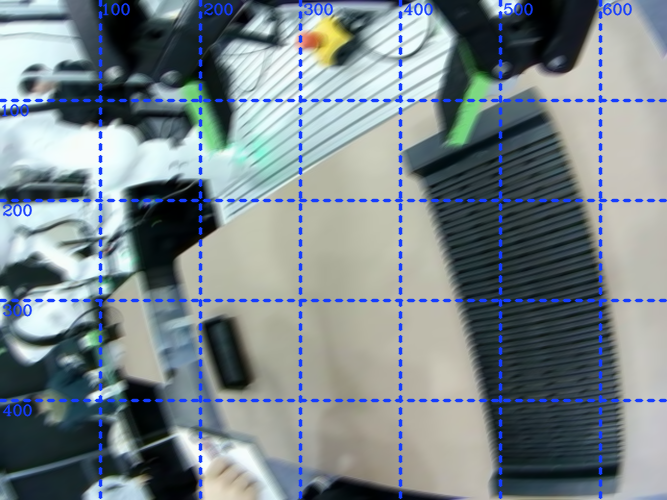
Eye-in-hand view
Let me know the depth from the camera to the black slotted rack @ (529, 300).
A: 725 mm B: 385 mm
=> B
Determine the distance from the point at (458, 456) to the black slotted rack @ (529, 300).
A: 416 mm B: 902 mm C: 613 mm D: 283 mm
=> D
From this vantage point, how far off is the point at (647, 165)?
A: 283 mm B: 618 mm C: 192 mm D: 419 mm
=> A
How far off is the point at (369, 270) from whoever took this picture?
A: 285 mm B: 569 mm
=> B
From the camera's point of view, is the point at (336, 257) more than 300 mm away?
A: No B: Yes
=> B
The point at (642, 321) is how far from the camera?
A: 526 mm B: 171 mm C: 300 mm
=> C
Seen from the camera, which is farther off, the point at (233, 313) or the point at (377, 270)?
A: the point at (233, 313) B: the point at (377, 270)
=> A
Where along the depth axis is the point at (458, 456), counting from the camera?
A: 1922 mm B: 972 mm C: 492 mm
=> C
